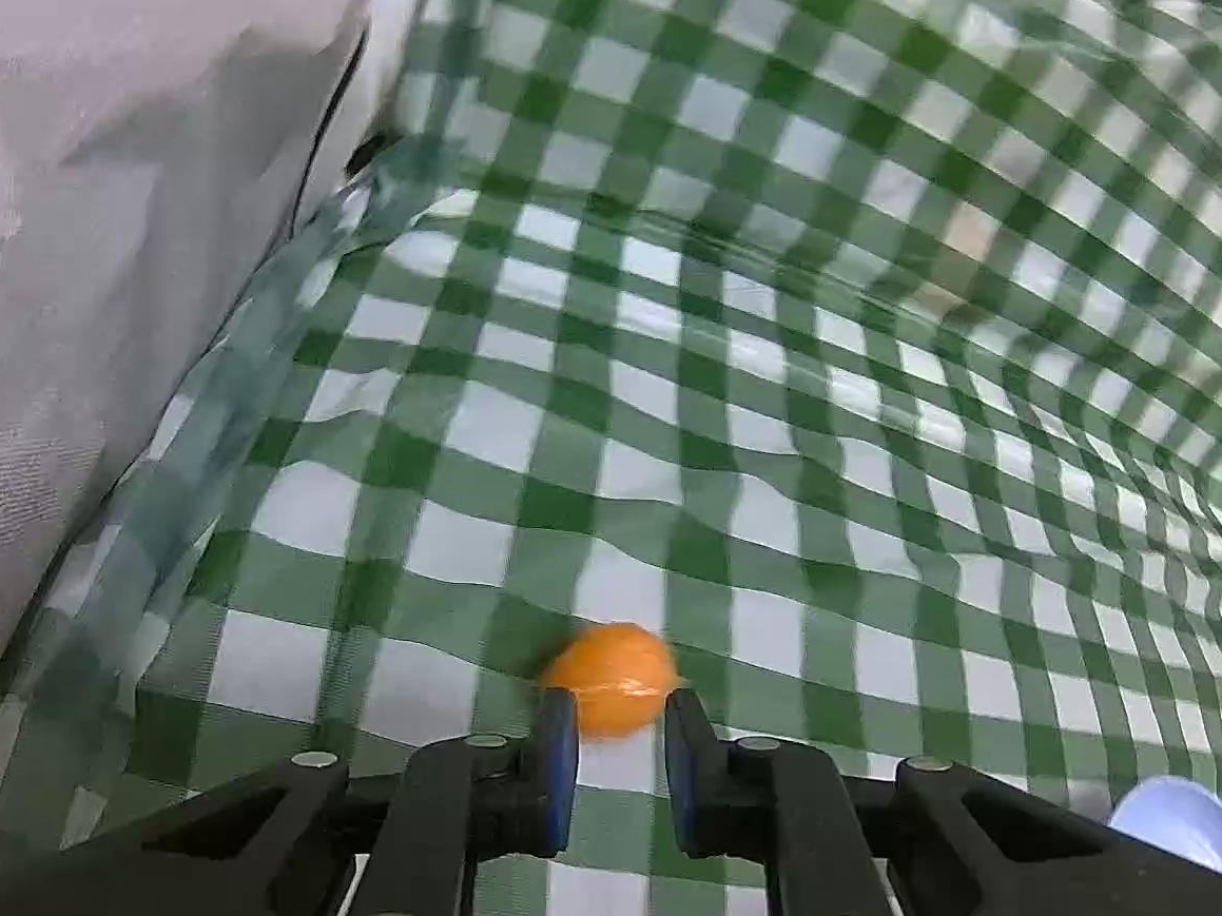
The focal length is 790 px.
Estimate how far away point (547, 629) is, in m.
0.262
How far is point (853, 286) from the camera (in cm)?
46.9
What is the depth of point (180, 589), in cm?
21.3
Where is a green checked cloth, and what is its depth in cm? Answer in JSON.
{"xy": [885, 262], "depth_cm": 46.0}
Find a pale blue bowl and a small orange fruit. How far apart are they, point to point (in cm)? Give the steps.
Pale blue bowl: pixel (1183, 819), depth ≈ 30.7 cm
Small orange fruit: pixel (621, 671), depth ≈ 23.4 cm
Gap across the image ≈ 30.9 cm
Depth gap = 30.7 - 23.4 = 7.3 cm
Straight-line distance = √(gap across the image² + depth gap²) = √(30.9² + 7.3²) = 31.8 cm
